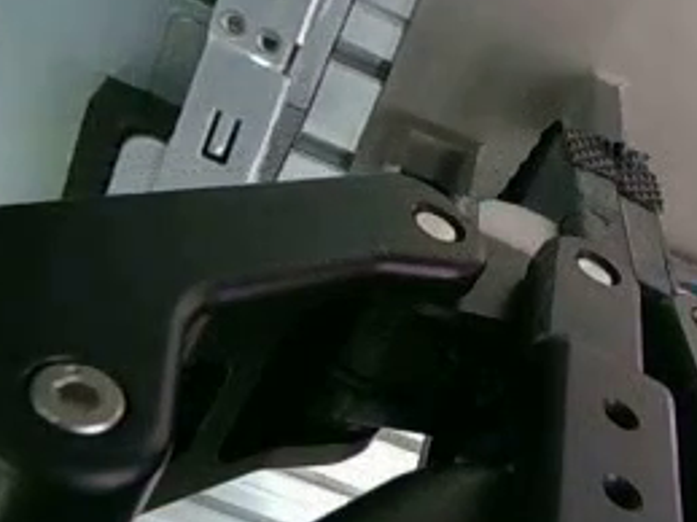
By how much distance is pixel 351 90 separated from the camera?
1.271ft

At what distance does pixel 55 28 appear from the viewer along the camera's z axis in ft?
0.715

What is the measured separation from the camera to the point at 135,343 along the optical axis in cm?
8.4

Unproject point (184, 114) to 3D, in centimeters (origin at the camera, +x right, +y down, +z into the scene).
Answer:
(-3.0, -2.8, 20.9)

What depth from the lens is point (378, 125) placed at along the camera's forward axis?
0.387 m

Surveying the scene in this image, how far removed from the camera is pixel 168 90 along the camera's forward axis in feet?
0.721

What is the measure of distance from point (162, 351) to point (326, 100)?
314 millimetres

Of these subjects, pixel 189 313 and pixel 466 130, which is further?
pixel 466 130

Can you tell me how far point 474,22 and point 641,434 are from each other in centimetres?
28.3

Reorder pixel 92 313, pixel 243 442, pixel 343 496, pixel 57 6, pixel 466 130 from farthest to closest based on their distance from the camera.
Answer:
pixel 343 496
pixel 466 130
pixel 57 6
pixel 243 442
pixel 92 313

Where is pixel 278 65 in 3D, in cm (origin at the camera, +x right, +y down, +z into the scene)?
(-1.2, -3.6, 19.8)

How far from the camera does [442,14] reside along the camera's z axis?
35.9 centimetres

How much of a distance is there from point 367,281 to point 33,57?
13.9 cm

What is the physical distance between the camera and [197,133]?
21.0 centimetres

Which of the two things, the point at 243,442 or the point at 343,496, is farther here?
the point at 343,496

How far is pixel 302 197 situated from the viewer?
111 mm

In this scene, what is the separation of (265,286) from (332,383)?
0.019 meters

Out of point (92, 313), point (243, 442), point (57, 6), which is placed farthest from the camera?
point (57, 6)

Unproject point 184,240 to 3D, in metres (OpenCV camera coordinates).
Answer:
(-0.014, -0.002, 0.097)

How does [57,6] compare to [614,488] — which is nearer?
[614,488]

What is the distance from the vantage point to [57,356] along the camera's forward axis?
80 mm

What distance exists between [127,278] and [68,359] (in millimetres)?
11
